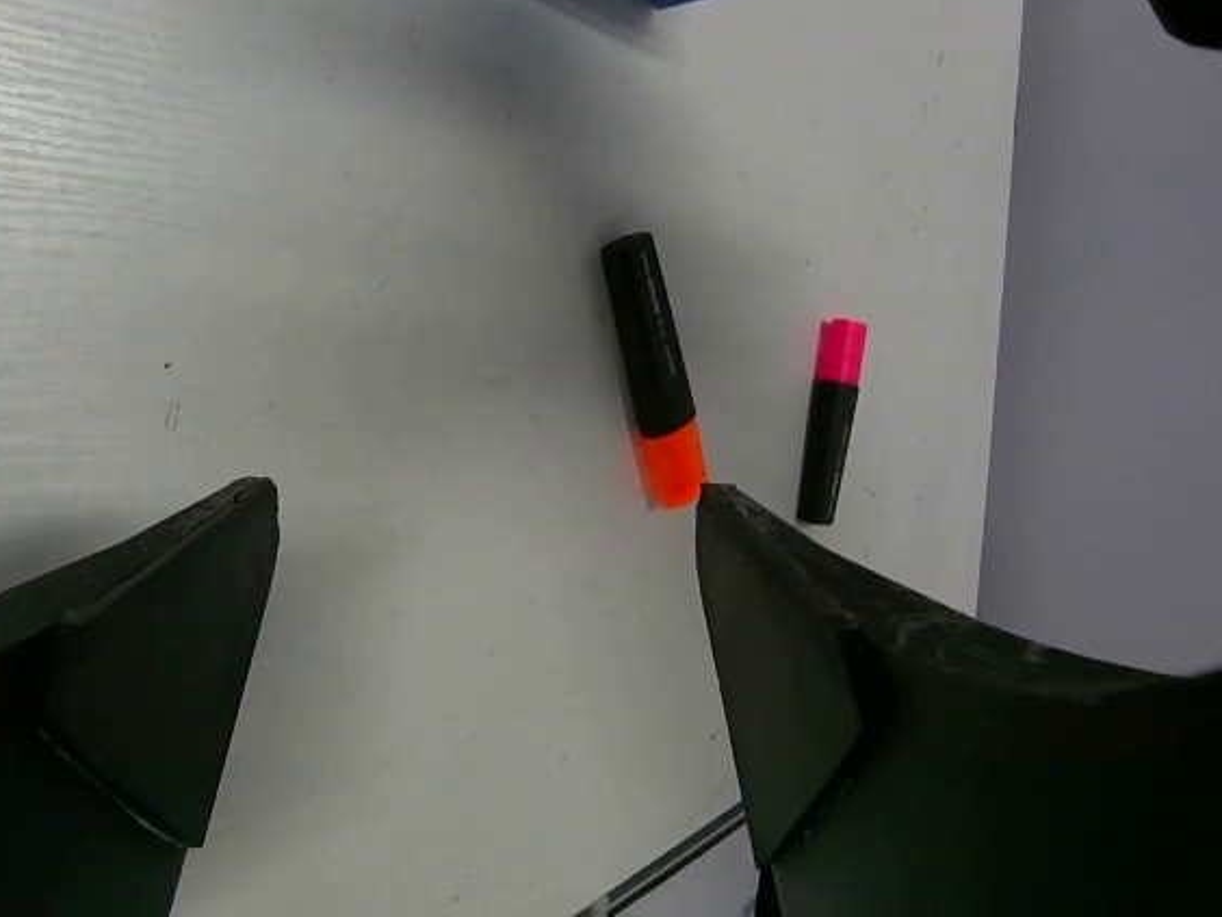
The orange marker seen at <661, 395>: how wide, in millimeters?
22 millimeters
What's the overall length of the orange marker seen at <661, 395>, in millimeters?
107 millimeters
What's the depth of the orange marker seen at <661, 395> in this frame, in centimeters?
31.6 centimeters
